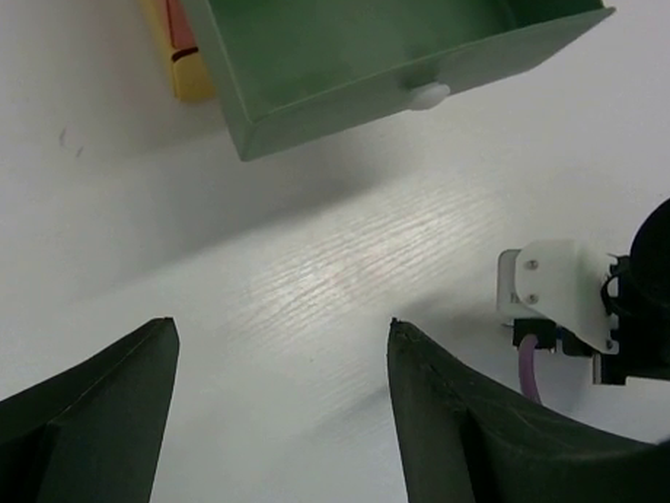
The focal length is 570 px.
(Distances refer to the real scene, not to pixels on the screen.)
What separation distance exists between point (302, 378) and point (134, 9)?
313 millimetres

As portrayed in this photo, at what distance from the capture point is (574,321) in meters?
0.317

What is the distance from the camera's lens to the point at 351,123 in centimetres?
28.8

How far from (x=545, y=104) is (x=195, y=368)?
0.366 m

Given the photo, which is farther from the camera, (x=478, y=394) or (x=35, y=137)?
(x=35, y=137)

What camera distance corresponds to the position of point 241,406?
1.314ft

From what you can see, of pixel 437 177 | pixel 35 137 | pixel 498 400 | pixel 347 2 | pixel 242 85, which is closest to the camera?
pixel 498 400

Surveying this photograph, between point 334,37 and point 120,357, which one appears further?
point 334,37

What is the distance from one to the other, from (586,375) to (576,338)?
0.436 ft

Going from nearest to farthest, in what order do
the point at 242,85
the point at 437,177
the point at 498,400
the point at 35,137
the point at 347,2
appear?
the point at 498,400 < the point at 242,85 < the point at 347,2 < the point at 35,137 < the point at 437,177

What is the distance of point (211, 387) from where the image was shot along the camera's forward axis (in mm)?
399

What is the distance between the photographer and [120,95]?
425 mm

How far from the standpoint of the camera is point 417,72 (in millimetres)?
255

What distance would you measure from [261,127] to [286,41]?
0.084 metres

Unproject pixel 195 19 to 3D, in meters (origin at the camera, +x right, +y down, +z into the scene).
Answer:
(-0.065, -0.107, 0.262)

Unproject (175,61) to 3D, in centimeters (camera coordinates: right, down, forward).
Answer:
(-10.6, -12.6, 37.4)

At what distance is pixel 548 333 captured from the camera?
325mm

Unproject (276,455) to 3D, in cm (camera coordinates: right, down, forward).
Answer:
(-4.2, 14.4, 39.9)

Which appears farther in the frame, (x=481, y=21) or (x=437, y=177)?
(x=437, y=177)

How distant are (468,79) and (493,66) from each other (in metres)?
0.013

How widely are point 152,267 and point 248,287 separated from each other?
0.233ft

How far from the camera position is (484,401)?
9.0 centimetres

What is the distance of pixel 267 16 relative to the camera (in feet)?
0.986
